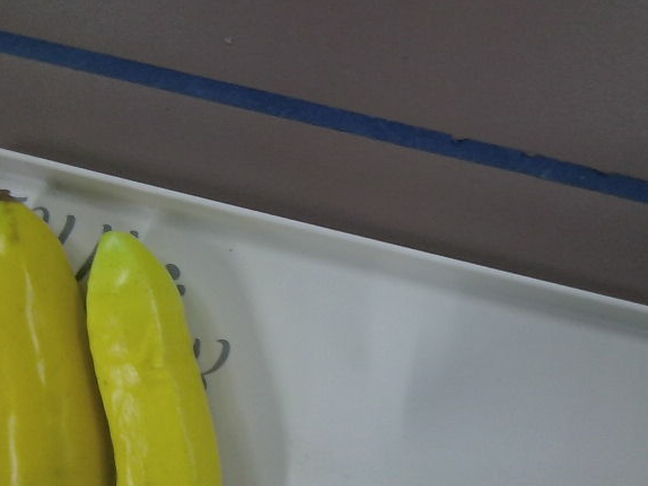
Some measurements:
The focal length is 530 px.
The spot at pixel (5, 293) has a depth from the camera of 0.188 m.
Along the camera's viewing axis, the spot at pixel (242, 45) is 0.237 m out.
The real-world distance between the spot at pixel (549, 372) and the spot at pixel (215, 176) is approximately 0.164 m.
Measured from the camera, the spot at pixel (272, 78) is 0.235 m away.
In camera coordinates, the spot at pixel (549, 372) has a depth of 0.215 m.
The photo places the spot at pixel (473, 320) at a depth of 0.218 m.
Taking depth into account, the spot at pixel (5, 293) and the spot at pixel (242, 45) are 0.141 m apart.
